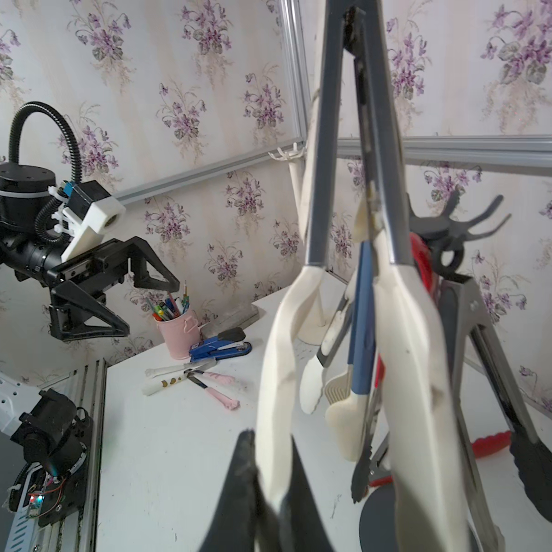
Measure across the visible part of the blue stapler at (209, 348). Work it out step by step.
True size ≈ 13.8 cm
Edges: (190, 353), (243, 340)
Size in pixels = √((243 - 190)² + (353 - 340)²) = 55 px
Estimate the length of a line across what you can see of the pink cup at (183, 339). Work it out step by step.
True size ≈ 9.8 cm
Edges: (175, 317), (189, 353)
Size in pixels = √((189 - 175)² + (353 - 317)²) = 39 px
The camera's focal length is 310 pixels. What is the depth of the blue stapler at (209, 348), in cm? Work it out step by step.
Depth = focal length × true size / size in pixels = 310 × 13.8 / 55 = 77.8 cm
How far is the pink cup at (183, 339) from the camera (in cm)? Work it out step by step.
Depth = focal length × true size / size in pixels = 310 × 9.8 / 39 = 77.9 cm
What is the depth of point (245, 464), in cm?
8.0
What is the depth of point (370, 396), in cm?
28.1
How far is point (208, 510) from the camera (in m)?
0.482
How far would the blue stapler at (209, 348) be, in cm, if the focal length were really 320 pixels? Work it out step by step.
Depth = focal length × true size / size in pixels = 320 × 13.8 / 55 = 80.3 cm
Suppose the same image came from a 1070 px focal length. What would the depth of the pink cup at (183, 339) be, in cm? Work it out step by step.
Depth = focal length × true size / size in pixels = 1070 × 9.8 / 39 = 268.9 cm
